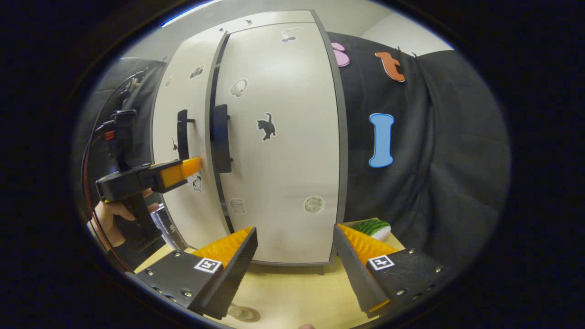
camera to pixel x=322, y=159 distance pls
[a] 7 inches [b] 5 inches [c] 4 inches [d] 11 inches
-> d
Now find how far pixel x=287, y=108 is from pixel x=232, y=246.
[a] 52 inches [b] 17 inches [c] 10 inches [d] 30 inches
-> c
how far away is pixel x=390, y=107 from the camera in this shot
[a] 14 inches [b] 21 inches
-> b
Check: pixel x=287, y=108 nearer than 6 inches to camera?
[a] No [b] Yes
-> a
